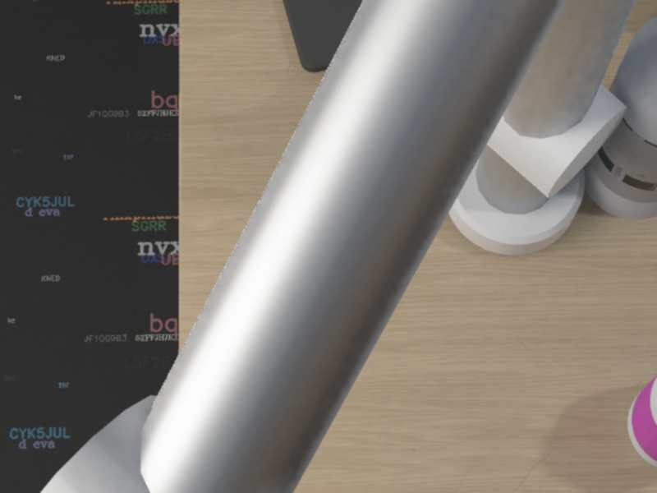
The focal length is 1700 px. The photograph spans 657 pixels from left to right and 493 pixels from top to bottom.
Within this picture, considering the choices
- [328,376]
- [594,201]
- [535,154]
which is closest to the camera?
[328,376]

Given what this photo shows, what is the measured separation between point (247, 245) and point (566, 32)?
0.356 meters

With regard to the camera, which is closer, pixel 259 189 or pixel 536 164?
pixel 536 164

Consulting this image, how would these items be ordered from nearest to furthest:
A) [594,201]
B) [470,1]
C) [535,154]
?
[470,1] → [535,154] → [594,201]

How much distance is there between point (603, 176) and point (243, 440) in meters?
0.641

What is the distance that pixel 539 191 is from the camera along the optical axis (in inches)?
43.11

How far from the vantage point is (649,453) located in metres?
1.109

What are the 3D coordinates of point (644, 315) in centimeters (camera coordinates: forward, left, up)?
(115.5, -21.4, -4.7)

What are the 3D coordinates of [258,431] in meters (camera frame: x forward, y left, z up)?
(0.532, 0.022, -0.058)

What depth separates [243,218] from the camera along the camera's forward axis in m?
1.173

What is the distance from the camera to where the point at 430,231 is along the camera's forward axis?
20.75 inches

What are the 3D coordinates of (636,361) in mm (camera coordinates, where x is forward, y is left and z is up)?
(1147, -207, -77)

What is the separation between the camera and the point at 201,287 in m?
1.160

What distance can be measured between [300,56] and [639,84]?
287 millimetres

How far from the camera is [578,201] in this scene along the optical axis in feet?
3.749

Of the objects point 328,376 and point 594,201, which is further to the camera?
point 594,201

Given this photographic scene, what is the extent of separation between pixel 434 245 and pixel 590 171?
0.382 feet

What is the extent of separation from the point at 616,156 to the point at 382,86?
60.6 cm

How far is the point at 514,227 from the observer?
113.5 cm

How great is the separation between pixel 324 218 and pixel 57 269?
1.374 m

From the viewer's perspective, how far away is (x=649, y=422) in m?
1.068

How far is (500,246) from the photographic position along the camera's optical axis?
45.05 inches
